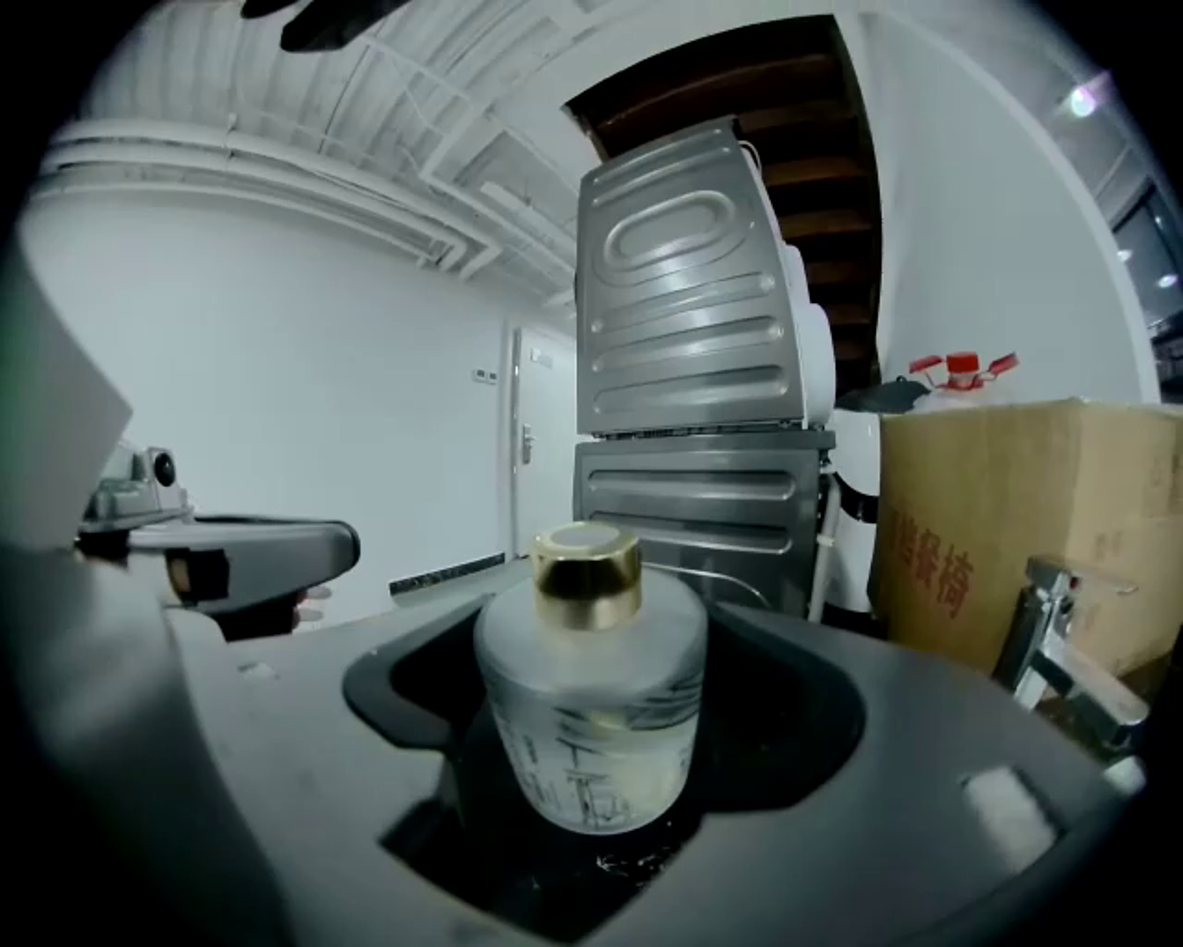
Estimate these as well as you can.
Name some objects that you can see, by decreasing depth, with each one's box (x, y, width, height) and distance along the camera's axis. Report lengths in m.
white door: [512, 329, 65, 226]; 2.465 m
gray metal washing machine: [573, 120, 261, 496]; 0.471 m

